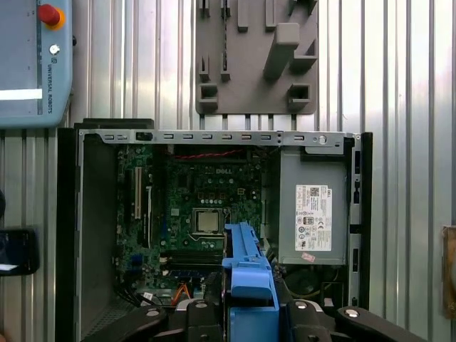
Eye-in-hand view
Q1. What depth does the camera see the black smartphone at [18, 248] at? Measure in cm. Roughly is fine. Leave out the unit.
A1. 48

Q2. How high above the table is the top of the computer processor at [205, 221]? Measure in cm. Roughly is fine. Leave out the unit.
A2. 2

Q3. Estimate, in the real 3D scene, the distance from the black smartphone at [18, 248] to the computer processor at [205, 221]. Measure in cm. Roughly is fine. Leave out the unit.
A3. 33

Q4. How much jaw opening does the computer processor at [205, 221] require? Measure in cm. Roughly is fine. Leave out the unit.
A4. 5

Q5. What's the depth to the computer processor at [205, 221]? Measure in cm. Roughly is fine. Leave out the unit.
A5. 47

